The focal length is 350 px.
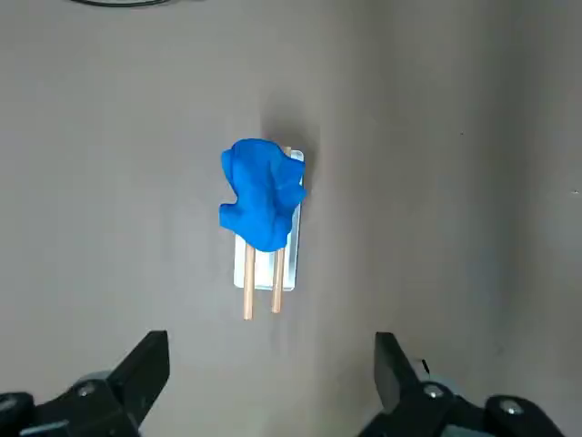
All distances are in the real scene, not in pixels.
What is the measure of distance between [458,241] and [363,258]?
16.8cm

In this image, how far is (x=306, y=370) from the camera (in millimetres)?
643

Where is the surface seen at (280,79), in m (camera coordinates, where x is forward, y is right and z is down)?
(0.573, -0.020, -0.234)

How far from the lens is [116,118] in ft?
1.914

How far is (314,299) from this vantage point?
0.625 m

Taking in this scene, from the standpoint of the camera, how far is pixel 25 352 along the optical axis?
2.111 feet

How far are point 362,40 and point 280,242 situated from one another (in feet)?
1.192

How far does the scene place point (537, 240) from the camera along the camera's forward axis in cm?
60.9

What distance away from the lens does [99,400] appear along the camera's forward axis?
0.093 metres

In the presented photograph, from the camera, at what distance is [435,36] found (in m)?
0.563

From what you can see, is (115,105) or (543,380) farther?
(543,380)

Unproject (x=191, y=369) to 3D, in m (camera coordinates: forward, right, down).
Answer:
(0.644, -0.186, 0.267)

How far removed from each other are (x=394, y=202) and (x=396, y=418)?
0.546 m

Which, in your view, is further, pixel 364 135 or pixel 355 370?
pixel 355 370

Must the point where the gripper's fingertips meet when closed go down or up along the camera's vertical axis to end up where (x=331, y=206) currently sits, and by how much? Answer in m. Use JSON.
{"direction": "up", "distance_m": 0.080}

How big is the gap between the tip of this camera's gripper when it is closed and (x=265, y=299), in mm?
477

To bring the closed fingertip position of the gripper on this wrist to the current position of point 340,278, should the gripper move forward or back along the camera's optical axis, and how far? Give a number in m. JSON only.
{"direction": "forward", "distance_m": 0.463}

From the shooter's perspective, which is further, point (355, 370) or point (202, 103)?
point (355, 370)

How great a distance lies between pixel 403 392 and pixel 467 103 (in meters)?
0.592

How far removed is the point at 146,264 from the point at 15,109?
33.3 cm

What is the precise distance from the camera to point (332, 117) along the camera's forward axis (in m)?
0.581

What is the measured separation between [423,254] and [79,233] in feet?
1.969

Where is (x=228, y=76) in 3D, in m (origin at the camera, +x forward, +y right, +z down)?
(0.573, -0.104, -0.239)

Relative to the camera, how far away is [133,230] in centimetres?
61.0

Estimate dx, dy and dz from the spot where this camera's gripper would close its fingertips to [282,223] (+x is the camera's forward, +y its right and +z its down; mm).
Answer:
(284, -4, -51)
